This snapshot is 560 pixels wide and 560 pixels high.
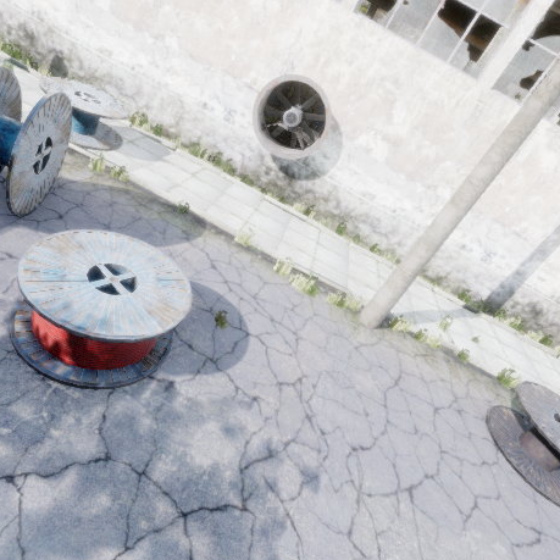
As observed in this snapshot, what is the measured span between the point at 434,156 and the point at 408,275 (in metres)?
4.95

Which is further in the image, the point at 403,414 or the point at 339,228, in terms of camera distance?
the point at 339,228

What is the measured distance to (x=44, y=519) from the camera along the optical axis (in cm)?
354

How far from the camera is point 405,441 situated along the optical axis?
6.52 meters

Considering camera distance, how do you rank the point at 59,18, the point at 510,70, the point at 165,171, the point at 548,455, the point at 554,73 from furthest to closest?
the point at 510,70
the point at 59,18
the point at 165,171
the point at 548,455
the point at 554,73

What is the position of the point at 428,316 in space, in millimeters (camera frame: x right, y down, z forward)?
(4001, 962, 10712)

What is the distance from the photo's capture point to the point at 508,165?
429 inches

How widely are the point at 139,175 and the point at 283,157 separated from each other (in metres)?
4.13

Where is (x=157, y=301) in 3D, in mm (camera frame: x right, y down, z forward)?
(-1581, 274, 5016)

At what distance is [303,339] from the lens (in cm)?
734

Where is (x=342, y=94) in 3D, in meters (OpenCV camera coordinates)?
(1.73, -5.20, 10.73)

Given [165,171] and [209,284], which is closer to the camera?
[209,284]

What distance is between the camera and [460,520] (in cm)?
578

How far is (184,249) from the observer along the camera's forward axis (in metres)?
7.83

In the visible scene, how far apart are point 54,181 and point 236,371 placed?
16.0 feet

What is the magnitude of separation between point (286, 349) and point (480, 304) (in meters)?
8.40

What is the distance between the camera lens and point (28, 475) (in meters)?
3.73

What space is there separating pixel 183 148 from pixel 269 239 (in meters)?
4.80

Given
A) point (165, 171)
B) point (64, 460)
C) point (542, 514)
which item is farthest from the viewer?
point (165, 171)

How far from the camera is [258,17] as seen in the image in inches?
401

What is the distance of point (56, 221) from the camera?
6.68 metres

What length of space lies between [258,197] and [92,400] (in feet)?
27.1
